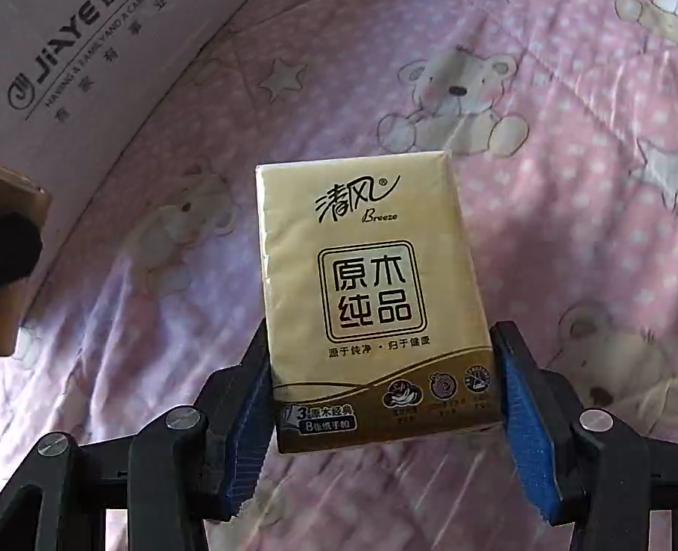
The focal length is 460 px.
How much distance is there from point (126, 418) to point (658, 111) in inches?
9.53

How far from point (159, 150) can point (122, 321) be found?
0.313 ft

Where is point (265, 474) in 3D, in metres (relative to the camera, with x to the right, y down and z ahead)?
(-0.025, 0.066, 0.142)

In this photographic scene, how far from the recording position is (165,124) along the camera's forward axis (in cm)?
23.6

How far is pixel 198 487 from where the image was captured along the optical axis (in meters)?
0.072

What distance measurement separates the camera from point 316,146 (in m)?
0.187

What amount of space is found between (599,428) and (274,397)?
0.222 ft

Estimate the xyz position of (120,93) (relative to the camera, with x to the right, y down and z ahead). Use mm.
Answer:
(-126, -97, 223)

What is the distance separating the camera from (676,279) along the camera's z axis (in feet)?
0.376

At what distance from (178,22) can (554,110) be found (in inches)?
8.45

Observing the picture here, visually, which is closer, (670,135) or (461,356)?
(461,356)

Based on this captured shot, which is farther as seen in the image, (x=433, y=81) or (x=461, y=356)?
(x=433, y=81)

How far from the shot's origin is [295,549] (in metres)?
0.128

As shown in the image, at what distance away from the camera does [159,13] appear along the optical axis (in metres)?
0.218

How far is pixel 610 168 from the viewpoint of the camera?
0.445ft

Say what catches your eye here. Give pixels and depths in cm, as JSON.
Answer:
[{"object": "tissue pack", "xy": [373, 306], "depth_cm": 10.5}]

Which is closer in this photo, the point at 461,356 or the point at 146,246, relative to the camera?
the point at 461,356

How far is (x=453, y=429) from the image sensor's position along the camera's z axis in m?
0.098
